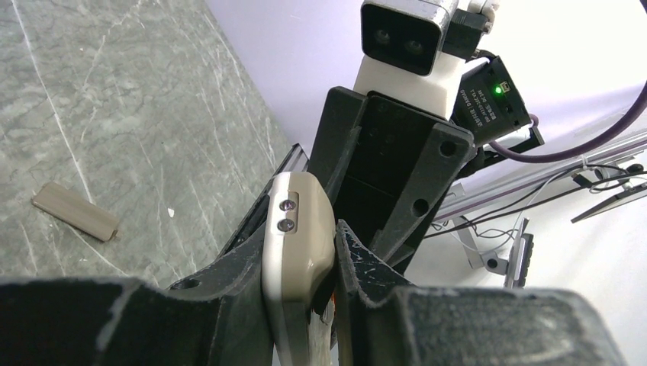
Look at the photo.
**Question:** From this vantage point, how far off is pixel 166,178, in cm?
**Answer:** approx. 35.5 centimeters

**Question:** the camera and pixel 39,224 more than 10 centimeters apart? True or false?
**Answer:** true

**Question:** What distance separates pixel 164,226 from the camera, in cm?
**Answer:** approx. 32.5 centimeters

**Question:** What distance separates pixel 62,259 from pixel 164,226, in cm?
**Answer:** approx. 10.0 centimeters

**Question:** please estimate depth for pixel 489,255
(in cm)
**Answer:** approx. 80.1 centimeters

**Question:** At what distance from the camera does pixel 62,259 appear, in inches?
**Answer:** approx. 9.0 inches

